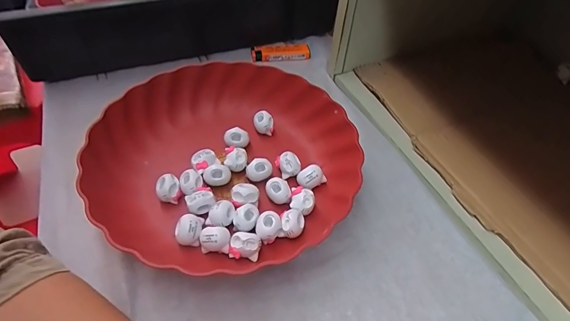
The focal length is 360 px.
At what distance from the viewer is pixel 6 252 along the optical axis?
24.2 cm

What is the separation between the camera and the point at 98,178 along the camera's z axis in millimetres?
306

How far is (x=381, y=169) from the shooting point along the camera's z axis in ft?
1.276

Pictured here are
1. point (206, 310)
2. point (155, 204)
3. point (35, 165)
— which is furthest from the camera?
point (35, 165)

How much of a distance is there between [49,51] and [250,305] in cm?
37.2

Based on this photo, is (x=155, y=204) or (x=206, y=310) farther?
(x=155, y=204)

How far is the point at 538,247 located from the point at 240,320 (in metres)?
0.270

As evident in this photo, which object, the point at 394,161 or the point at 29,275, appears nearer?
the point at 29,275

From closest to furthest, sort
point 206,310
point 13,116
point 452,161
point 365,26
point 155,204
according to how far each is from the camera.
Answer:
point 206,310
point 155,204
point 452,161
point 365,26
point 13,116

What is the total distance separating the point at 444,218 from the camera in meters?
0.347

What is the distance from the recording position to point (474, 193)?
36.3cm

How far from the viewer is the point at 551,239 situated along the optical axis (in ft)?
1.104

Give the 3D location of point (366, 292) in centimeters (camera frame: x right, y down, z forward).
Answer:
(6.7, 10.8, 30.0)

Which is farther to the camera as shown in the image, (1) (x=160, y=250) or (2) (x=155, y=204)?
(2) (x=155, y=204)

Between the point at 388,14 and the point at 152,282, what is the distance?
394mm

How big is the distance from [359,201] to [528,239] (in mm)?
155

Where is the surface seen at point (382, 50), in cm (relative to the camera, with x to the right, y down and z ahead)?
(12.8, -14.5, 48.1)

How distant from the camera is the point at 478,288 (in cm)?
30.9

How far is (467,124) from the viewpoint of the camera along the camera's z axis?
1.395 feet

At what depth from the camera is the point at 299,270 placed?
0.307m

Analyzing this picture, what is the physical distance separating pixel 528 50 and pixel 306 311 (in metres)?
0.476

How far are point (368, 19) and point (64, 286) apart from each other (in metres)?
0.407

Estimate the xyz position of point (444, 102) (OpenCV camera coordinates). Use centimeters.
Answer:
(19.5, -7.1, 44.5)
